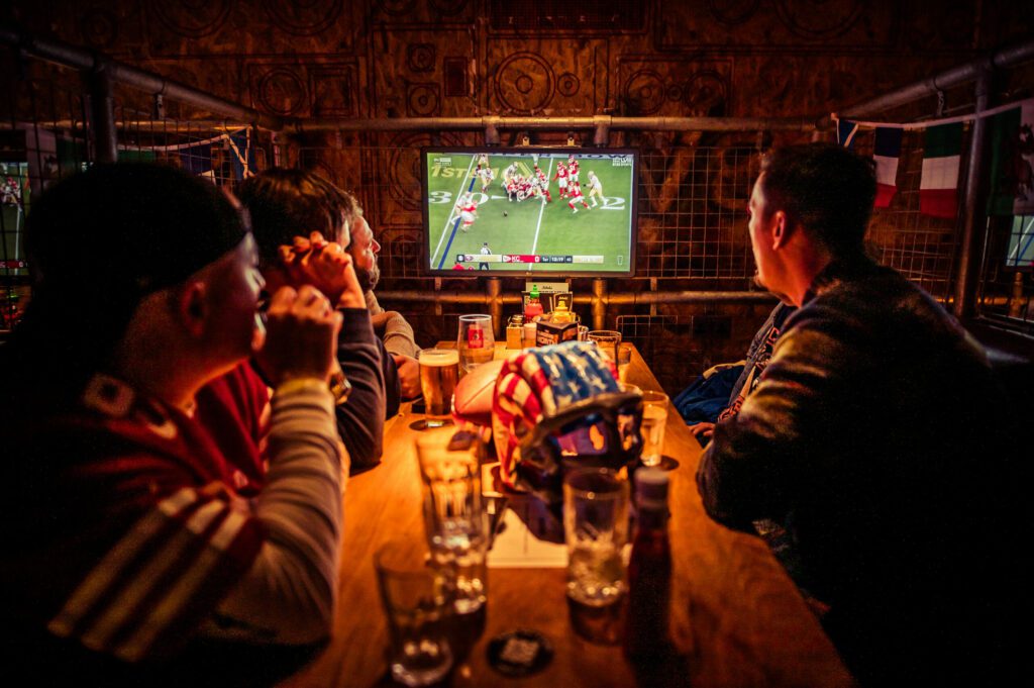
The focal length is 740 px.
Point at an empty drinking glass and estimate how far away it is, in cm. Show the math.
Pixel: (596, 534)
Opposite edges: (595, 468), (596, 606)
Apparent size = √((596 − 595)² + (606 − 468)²) = 138 px
Actual size ≈ 15.9 cm
Distance from the camera = focal length × actual size / apparent size = 740 × 15.9 / 138 = 85.3 cm
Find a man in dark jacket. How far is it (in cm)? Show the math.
Pixel: (870, 437)
Opposite edges: (788, 148), (937, 678)
Apparent size = √((937 − 788)² + (678 − 148)²) = 551 px
Actual size ≈ 81.4 cm
Distance from the camera = focal length × actual size / apparent size = 740 × 81.4 / 551 = 109.3 cm
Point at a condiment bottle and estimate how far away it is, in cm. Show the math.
Pixel: (649, 570)
Opposite edges: (645, 657), (653, 469)
Apparent size = √((653 − 645)² + (657 − 469)²) = 188 px
Actual size ≈ 22.3 cm
Distance from the camera = focal length × actual size / apparent size = 740 × 22.3 / 188 = 87.8 cm
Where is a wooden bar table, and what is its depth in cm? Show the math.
Pixel: (705, 592)
Opposite edges: (341, 563), (817, 620)
Apparent size = √((817 − 341)² + (620 − 563)²) = 479 px
Actual size ≈ 53.0 cm
Distance from the camera = focal length × actual size / apparent size = 740 × 53.0 / 479 = 81.9 cm
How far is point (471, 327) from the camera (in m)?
1.661
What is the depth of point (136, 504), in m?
0.685
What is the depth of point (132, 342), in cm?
79.9
